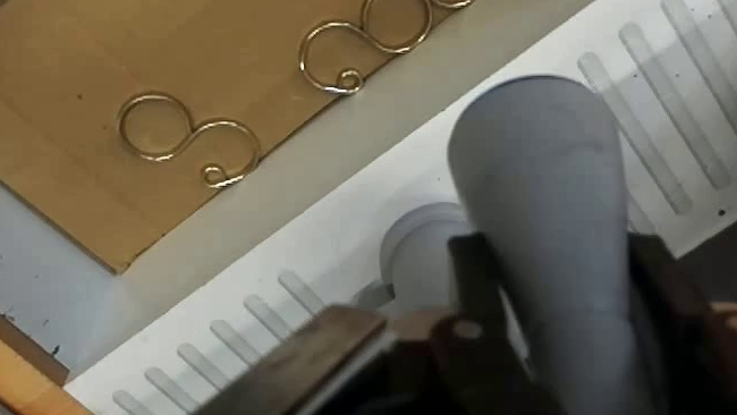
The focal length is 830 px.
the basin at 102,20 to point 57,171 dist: 76mm
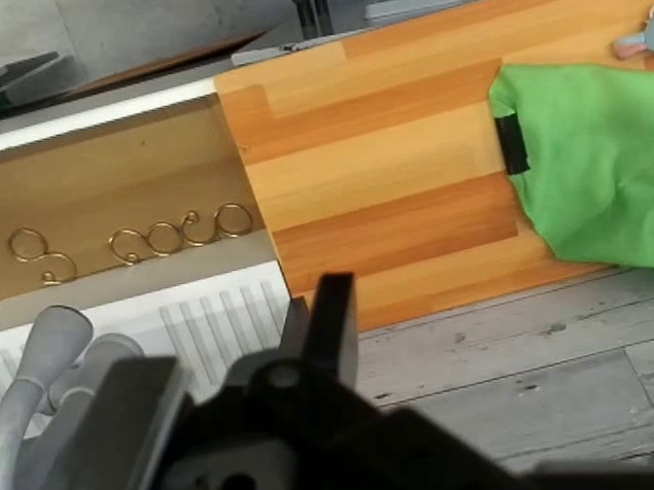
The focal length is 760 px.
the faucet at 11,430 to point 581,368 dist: 363mm
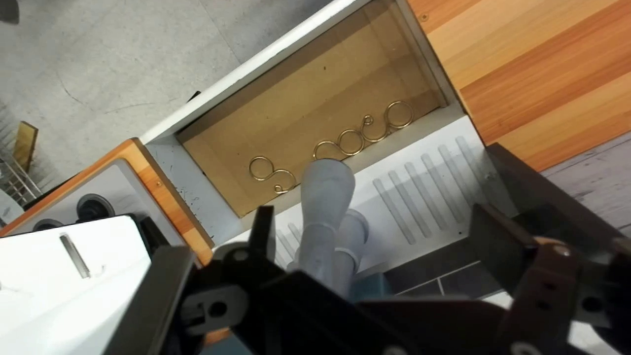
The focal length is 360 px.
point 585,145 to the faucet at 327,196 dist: 277mm
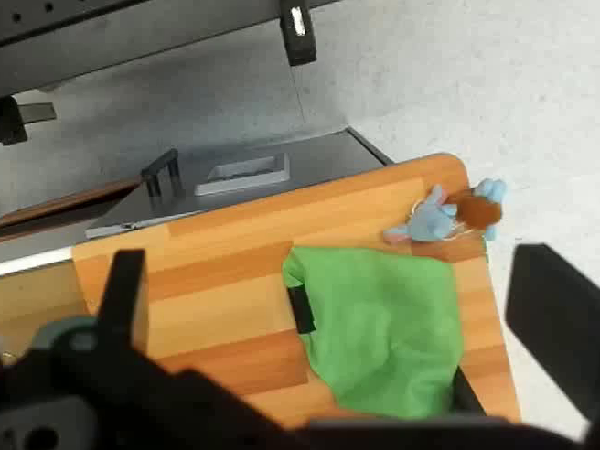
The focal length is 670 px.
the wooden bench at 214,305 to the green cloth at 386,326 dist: 169mm
